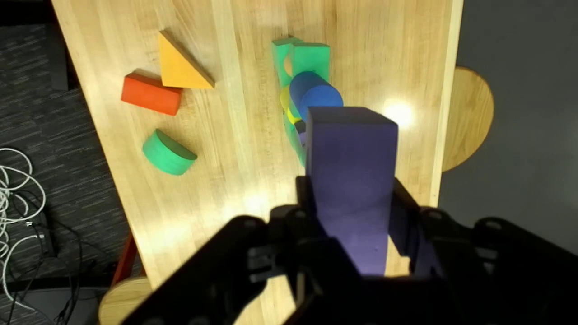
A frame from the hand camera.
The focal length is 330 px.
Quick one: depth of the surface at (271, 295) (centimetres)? 73.0 centimetres
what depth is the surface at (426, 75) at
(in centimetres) 57.9 centimetres
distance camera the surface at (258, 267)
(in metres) 0.116 metres
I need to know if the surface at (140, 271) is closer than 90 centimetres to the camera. No
